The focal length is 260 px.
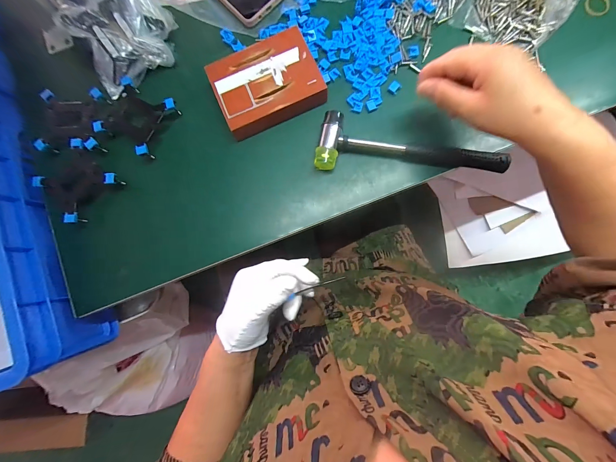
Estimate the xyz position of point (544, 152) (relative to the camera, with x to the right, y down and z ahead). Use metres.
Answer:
(0.220, -0.073, 0.244)

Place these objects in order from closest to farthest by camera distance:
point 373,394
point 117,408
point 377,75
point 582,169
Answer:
point 373,394
point 582,169
point 377,75
point 117,408

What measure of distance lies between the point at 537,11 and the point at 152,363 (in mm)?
1059

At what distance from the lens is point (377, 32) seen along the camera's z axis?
37.3 centimetres

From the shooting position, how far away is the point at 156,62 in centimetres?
38.2

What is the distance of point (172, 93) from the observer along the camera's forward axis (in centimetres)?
39.5

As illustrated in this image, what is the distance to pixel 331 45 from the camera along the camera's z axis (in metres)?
0.376

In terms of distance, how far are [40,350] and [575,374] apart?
521mm

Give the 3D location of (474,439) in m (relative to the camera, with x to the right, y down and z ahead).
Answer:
(0.100, 0.124, 0.157)

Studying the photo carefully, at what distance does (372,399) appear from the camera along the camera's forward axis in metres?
0.208

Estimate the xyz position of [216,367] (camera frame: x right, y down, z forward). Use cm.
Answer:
(-10.4, 15.6, 30.1)

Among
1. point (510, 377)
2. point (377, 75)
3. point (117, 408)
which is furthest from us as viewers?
point (117, 408)

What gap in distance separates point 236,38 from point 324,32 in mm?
131

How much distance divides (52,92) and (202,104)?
0.210 m

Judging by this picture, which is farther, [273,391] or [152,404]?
[152,404]

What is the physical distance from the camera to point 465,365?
20.5cm

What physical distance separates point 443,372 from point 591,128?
0.247 m

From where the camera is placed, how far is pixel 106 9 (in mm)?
343

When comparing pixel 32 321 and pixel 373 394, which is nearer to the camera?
pixel 373 394

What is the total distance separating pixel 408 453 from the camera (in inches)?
6.13

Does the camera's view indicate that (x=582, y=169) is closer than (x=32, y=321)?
Yes

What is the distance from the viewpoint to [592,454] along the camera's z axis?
13.6cm

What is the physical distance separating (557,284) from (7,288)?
2.129 ft
